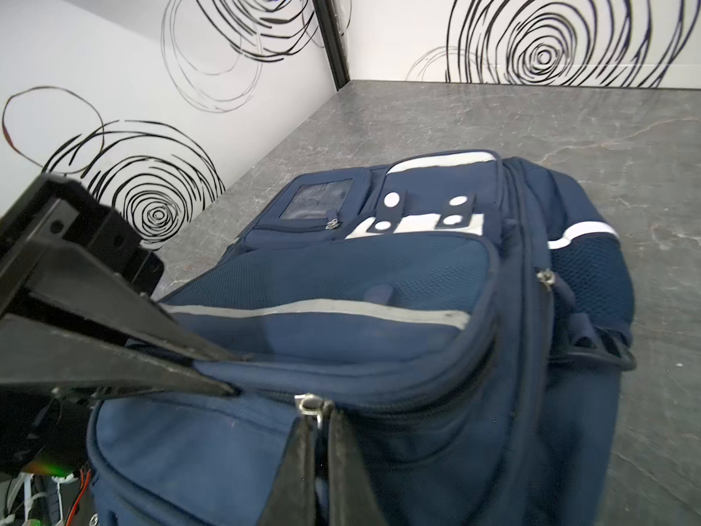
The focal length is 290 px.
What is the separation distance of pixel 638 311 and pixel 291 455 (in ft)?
1.044

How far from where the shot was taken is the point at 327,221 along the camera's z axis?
1.081 ft

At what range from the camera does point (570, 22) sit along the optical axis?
1.520ft

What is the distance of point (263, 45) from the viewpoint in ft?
1.965

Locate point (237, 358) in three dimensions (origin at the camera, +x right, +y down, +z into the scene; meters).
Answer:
(-0.045, 0.035, 0.112)

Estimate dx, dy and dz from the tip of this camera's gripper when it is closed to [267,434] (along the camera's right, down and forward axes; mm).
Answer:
(-19, 9, 11)

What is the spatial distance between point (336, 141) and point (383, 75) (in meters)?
0.262

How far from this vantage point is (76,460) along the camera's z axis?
0.909 ft

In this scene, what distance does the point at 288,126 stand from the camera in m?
0.703

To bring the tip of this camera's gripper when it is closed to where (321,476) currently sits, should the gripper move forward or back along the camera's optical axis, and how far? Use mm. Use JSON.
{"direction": "back", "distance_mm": 18}

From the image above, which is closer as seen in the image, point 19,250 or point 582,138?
point 19,250

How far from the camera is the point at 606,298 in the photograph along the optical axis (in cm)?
21.2

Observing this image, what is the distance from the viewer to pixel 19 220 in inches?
3.92

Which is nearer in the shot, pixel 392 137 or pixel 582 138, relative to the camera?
pixel 582 138

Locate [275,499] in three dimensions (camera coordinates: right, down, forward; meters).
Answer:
(-0.016, 0.045, 0.059)

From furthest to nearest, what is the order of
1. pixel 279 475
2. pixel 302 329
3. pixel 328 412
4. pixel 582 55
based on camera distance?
1. pixel 582 55
2. pixel 302 329
3. pixel 328 412
4. pixel 279 475

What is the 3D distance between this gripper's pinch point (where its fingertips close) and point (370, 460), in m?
0.025

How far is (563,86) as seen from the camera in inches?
20.07

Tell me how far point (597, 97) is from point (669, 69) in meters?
0.088

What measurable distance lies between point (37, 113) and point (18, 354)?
528 mm

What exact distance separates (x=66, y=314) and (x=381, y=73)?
76.6 centimetres

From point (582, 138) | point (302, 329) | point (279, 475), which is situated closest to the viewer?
point (279, 475)

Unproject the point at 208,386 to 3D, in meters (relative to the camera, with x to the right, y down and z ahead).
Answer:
(-0.054, 0.044, 0.106)

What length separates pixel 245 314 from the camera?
0.156 meters

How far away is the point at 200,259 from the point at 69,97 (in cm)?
30.4

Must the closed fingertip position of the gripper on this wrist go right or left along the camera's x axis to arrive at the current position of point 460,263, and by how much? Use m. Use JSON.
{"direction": "right", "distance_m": 0.064}
